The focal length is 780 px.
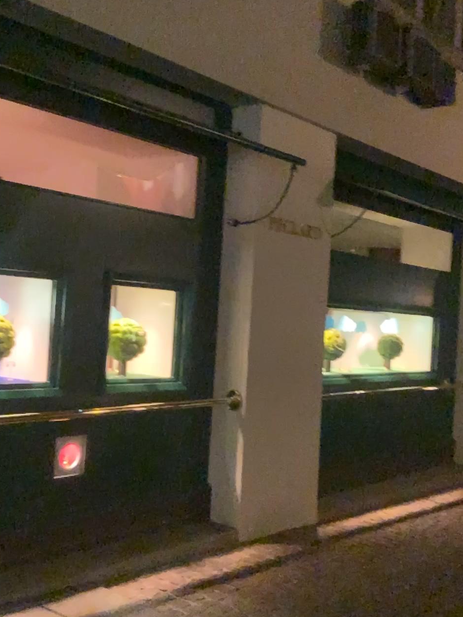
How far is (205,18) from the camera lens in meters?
4.94

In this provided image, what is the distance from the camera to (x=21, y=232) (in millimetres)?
4431

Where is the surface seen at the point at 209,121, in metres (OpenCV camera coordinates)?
(-0.13, -1.12, 4.70)

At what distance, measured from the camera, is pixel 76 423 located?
4.78 m

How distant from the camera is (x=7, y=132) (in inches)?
177

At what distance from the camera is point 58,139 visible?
190 inches

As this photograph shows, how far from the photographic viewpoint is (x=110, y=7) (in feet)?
14.5

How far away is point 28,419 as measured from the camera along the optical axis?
14.7 ft

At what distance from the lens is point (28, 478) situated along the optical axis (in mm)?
4548

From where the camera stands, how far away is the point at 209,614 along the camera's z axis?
4.17 m

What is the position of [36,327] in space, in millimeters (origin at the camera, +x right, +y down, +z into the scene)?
(-1170, 113, 4773)
